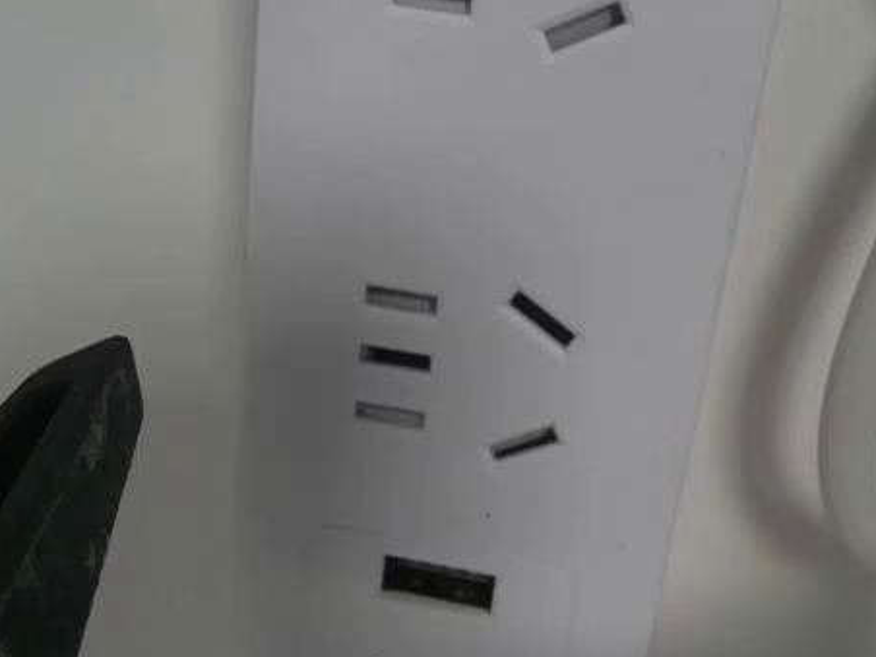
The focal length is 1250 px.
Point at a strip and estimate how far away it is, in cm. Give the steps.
Location: (508, 285)
Opposite edges: (249, 319), (709, 348)
Apparent size = sqrt((709 - 249)^2 + (348 - 319)^2) = 461 px
Real size ≈ 4.8 cm
Depth = focal length * real size / apparent size = 1250 * 4.8 / 461 = 13.0 cm
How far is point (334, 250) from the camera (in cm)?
12.7
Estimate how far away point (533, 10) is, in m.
0.11
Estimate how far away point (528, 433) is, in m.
0.13
